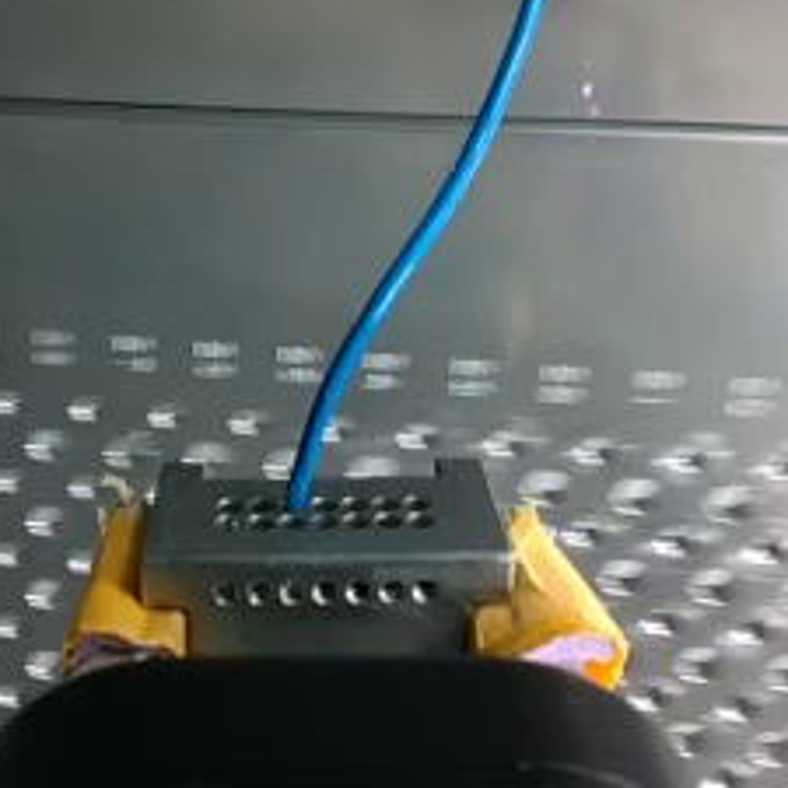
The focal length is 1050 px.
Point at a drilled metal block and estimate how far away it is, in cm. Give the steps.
Location: (355, 576)
Opposite edges: (145, 558), (509, 558)
Apparent span = 509 - 145 = 364 px
Actual span ≈ 4.1 cm
Depth = focal length × actual span / apparent span = 1050 × 4.1 / 364 = 11.8 cm
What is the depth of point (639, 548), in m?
0.242
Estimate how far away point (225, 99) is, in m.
0.231
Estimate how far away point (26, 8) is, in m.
0.232
